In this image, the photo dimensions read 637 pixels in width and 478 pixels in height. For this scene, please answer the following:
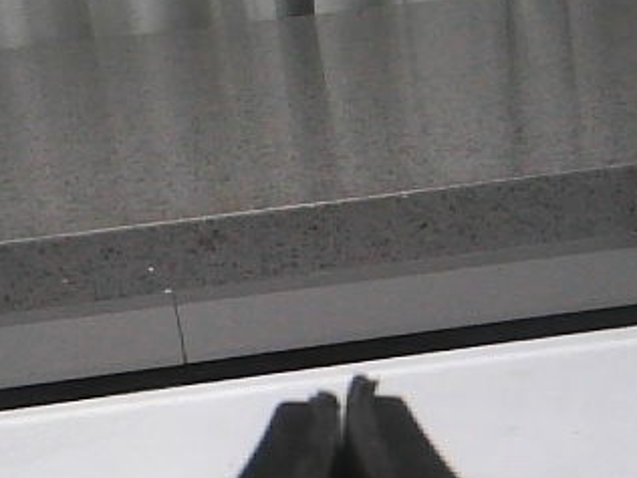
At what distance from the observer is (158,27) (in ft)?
3.588

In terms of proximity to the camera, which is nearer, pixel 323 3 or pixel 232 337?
pixel 232 337

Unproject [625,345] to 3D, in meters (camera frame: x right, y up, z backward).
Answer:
(0.165, -0.057, -0.530)

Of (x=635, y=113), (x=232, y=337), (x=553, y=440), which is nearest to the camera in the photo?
(x=553, y=440)

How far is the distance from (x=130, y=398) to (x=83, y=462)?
0.059 metres

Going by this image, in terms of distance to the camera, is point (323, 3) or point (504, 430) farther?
point (323, 3)

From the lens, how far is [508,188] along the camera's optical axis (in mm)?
509

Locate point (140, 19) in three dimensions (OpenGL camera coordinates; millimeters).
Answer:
(-197, 243, -1097)

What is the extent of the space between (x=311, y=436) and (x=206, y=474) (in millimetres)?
372

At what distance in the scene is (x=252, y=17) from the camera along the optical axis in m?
1.105

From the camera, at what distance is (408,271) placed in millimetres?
533

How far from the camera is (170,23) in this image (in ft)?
3.605

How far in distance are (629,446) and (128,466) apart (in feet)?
0.775

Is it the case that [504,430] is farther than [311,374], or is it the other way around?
[311,374]

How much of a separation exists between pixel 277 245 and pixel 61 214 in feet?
0.403

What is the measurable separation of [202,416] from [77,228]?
11.8cm

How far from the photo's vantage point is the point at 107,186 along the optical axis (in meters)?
0.582

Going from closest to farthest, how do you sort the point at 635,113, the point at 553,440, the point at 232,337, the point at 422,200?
the point at 553,440, the point at 422,200, the point at 232,337, the point at 635,113

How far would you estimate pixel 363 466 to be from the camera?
10.1cm

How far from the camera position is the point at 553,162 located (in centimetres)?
52.7

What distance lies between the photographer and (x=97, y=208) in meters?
0.544

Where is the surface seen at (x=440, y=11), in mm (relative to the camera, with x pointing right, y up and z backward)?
(127, 237, -1024)

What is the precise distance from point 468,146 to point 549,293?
98 mm
